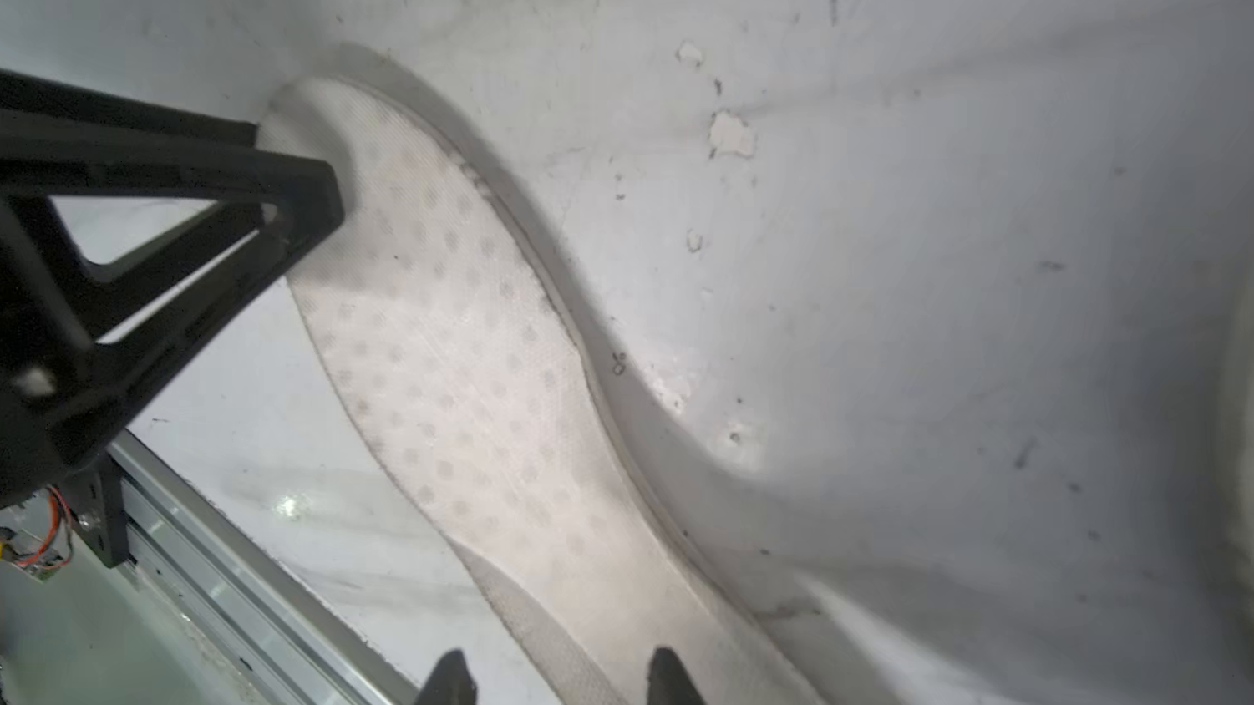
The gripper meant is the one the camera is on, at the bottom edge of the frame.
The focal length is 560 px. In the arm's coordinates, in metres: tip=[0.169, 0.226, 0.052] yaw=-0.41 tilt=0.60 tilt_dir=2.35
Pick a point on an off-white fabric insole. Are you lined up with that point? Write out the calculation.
Off-white fabric insole: pixel (454, 362)
Going straight down, the gripper lands at: (648, 566)
Error right in the image ≈ -0.053 m
Error up in the image ≈ 0.037 m
Image right, in the arm's axes = (cos(yaw), sin(yaw)) = (cos(-0.41), sin(-0.41)) = (0.917, -0.399)
Image up, in the arm's axes = (-sin(yaw), cos(yaw)) = (0.399, 0.917)
Move = error right * image right + error up * image up = -0.053 * (0.917, -0.399) + 0.037 * (0.399, 0.917) = (-0.034, 0.055) m
Target = tip + move = (0.169, 0.226) + (-0.034, 0.055) = (0.135, 0.281) m
Distance to move = sqrt((-0.034)^2 + 0.055^2) = 0.065 m
Lined up (within 0.02 m)? 0.065 >= 0.02, so no
